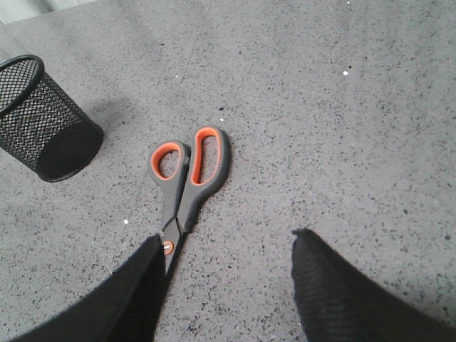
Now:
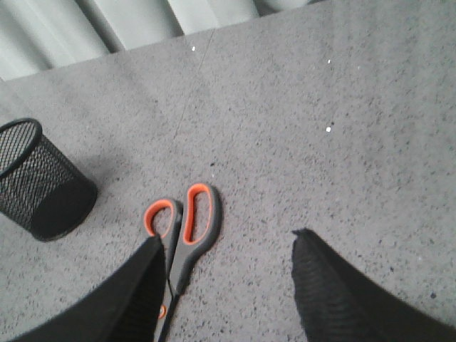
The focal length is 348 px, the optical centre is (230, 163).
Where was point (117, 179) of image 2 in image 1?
[123, 122]
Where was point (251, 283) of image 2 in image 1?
[259, 223]
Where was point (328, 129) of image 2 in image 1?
[345, 73]
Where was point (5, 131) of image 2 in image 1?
[6, 69]
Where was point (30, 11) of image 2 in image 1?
out of view
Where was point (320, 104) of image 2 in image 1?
[337, 47]
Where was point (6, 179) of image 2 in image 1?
[8, 116]
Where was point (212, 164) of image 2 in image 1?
[221, 109]
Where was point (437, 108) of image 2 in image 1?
out of view
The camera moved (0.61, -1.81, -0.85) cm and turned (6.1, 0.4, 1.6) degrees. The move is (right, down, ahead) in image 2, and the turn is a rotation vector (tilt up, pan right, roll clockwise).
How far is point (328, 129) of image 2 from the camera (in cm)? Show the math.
Same point in image 1: (345, 73)
Lens distortion: small
Corrected for the turn = (345, 73) rotated by (-6.1, -0.4, -1.6) degrees = (338, 109)
Disparity in y = 109 - 129 = -20 px
Pixels from centre = 109 - 163 = -54 px
Depth = (focal length × move down - pixels from centre × move ahead) / disparity = (348 × (-1.81) - (-54) × (-0.85)) / (-20) = (-629.88 - 45.9) / (-20) = -675.78 / (-20) = 33.8 cm
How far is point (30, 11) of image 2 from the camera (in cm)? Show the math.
Same point in image 1: out of view, so can't triangulate
Estimated depth ≈ 60.6 cm
